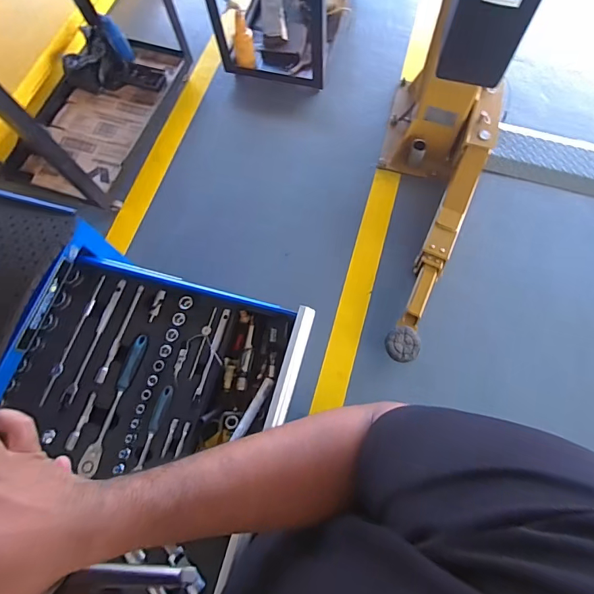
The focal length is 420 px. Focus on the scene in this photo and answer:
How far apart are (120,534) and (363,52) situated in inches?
86.12

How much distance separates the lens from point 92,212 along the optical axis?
1.627 metres

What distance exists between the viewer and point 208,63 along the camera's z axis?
6.463ft

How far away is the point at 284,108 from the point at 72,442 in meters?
1.672

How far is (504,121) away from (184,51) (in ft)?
4.886

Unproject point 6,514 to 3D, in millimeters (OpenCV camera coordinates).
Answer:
(-185, 137, 299)

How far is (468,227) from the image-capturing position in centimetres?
173.1

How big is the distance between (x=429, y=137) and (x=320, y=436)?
1.528 meters

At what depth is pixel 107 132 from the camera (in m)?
1.812

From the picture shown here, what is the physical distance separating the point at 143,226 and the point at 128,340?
3.925 ft

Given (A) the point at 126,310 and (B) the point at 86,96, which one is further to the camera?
(B) the point at 86,96

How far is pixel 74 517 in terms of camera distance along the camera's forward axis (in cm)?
31.2

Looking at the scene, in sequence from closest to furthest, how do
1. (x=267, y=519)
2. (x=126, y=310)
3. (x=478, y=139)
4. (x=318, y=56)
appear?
(x=267, y=519), (x=126, y=310), (x=478, y=139), (x=318, y=56)

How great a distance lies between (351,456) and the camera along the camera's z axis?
1.141ft

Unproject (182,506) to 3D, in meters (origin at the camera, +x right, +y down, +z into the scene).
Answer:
(-0.083, 0.151, 0.331)

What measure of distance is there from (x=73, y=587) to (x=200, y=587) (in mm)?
259

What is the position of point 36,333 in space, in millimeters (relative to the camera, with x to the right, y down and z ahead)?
(-359, 46, 616)

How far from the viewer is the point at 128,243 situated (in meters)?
1.731

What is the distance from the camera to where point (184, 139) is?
189.3 cm

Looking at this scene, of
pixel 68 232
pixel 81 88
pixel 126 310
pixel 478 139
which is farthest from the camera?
pixel 81 88

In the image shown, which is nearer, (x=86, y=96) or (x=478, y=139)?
(x=478, y=139)

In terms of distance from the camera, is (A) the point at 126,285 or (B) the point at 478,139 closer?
(A) the point at 126,285

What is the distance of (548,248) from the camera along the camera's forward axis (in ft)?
5.515
